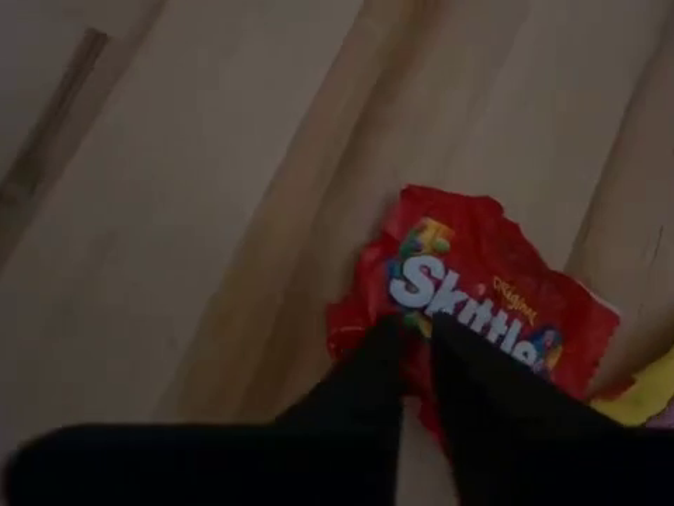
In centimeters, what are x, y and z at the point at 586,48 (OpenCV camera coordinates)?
(8.4, -6.9, 14.6)

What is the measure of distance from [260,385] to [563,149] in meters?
0.119

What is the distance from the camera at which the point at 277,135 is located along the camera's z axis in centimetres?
12.5

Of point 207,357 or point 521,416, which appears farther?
point 207,357

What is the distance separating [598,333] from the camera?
0.118 meters

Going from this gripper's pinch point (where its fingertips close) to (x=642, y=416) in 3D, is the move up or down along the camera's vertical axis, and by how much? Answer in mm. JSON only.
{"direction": "down", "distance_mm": 30}

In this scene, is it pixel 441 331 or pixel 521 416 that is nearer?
pixel 521 416

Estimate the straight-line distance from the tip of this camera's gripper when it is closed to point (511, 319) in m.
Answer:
0.024

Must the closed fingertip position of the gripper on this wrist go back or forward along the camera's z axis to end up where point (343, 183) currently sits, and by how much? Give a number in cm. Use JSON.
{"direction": "forward", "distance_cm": 2.0}

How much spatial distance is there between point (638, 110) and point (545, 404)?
13.7 centimetres

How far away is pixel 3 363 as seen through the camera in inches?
4.36

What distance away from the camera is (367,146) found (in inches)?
5.10

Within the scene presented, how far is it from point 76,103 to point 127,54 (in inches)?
0.68

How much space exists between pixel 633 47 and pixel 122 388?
19.2 centimetres

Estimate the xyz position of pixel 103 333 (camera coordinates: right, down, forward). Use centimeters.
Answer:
(-5.6, 2.0, 11.5)

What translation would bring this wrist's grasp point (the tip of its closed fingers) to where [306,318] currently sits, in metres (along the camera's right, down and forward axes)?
(-0.028, -0.002, 0.017)

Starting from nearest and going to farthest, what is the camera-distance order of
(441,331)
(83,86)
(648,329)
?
(441,331) < (83,86) < (648,329)

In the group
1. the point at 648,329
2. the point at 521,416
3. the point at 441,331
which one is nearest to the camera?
the point at 521,416

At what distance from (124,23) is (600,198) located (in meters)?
0.149

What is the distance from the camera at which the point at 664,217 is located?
15.1 centimetres

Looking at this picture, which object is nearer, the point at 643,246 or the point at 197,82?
the point at 197,82

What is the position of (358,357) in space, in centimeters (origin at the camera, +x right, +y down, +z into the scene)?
(0.4, 1.8, 7.9)

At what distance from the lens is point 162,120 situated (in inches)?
4.69

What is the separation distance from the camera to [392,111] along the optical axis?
131mm

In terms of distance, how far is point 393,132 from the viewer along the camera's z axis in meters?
0.131

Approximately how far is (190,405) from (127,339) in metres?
0.023

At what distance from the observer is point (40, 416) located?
0.366 feet
